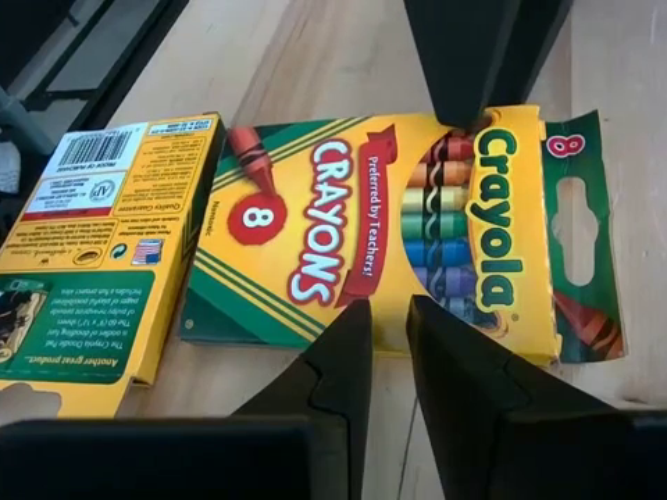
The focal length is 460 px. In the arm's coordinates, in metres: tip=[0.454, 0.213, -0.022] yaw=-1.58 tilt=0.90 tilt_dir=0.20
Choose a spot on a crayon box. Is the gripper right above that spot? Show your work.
Crayon box: at (378, 209)
Where the gripper would land: (399, 325)
Offset right in the picture ≈ -0.004 m
Offset up in the picture ≈ 0.033 m
Picture right, in the arm's axes = (cos(yaw), sin(yaw)) = (cos(-1.58), sin(-1.58)) = (-0.009, -1.000)
Picture up, in the arm's axes = (-sin(yaw), cos(yaw)) = (1.000, -0.009)
Move = offset right * picture right + offset up * picture up = -0.004 * (-0.009, -1.000) + 0.033 * (1.000, -0.009) = (0.033, 0.004) m
Goal = tip + move = (0.454, 0.213) + (0.033, 0.004) = (0.487, 0.217) m
Length of the move = sqrt(0.033^2 + 0.004^2) = 0.033 m
Lined up (within 0.02 m)? 0.033 >= 0.02, so no
